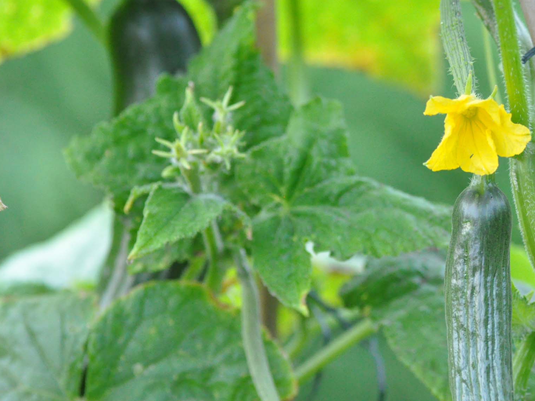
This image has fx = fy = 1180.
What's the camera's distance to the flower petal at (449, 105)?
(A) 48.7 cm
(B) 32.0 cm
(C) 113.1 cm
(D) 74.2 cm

(A) 48.7 cm

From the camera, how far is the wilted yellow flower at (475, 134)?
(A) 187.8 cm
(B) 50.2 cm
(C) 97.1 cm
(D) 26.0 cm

(B) 50.2 cm

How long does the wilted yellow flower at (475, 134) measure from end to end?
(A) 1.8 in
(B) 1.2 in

(A) 1.8 in

